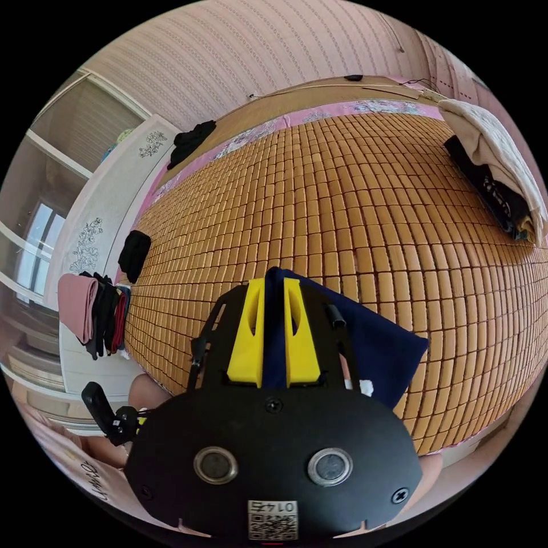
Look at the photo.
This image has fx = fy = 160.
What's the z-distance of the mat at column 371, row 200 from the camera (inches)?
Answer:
The mat at column 371, row 200 sits about 8.5 inches away.
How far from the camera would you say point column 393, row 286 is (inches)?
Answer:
6.9 inches.
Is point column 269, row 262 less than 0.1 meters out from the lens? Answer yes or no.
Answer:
no
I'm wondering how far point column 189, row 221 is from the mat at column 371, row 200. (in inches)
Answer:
Roughly 18.7 inches.
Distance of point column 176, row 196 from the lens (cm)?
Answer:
I'd say 58.1 centimeters.
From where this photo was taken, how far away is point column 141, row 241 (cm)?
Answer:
It's 50.8 centimeters away.
